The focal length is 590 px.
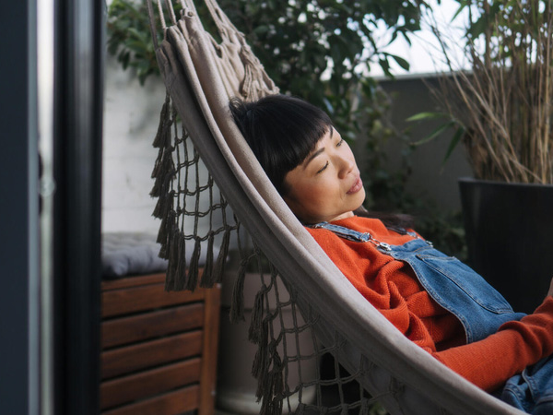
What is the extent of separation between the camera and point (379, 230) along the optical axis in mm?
1070

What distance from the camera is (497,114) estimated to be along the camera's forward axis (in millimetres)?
1599

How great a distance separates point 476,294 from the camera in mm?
933

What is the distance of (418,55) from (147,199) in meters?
1.16

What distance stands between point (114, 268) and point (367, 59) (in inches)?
41.5

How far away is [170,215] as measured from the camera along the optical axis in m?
1.09

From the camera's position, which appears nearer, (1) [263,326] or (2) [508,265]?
(1) [263,326]

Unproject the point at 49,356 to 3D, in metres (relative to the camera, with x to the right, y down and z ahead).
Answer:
(-0.39, 0.26, 1.02)

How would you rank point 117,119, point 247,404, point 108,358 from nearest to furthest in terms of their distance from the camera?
point 108,358 → point 247,404 → point 117,119

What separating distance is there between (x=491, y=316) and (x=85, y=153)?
0.79m

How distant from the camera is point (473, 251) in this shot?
64.7 inches

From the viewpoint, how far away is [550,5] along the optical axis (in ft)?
4.82

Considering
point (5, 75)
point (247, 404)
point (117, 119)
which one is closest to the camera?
point (5, 75)

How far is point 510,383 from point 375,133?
202cm

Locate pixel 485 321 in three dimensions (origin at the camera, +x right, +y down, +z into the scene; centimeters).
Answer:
(32, 17, 88)

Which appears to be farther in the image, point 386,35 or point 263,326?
point 386,35

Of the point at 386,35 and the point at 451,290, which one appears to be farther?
the point at 386,35

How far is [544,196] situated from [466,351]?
82 cm

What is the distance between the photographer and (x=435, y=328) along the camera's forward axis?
896 mm

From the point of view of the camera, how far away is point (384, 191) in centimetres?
262

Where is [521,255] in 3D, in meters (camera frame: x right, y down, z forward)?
(0.63, 0.12, 1.49)

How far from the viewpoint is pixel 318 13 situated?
1.88 meters

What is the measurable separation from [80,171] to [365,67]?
1.26 meters
